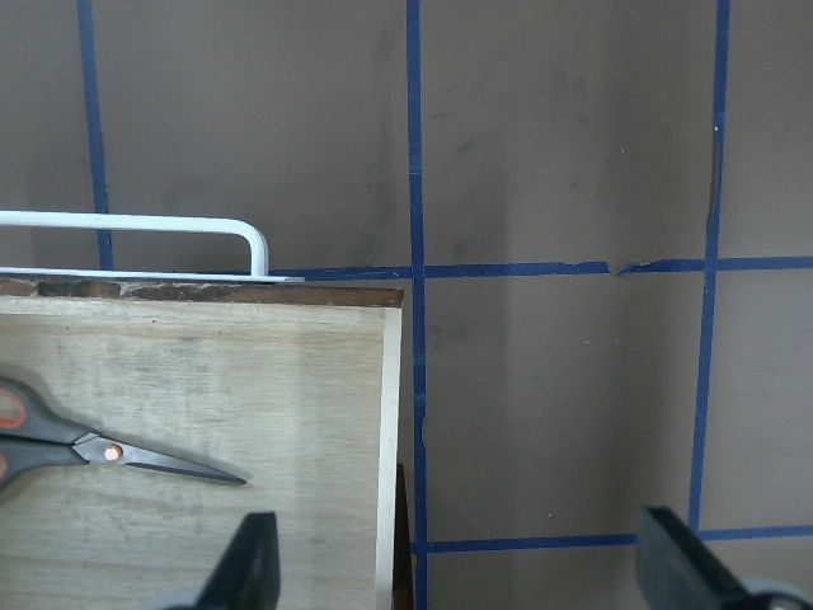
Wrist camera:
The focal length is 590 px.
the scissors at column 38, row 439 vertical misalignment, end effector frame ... Down 4.1 centimetres
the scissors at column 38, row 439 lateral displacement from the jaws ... Left 23.4 centimetres
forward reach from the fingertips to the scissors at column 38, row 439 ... 18.4 centimetres
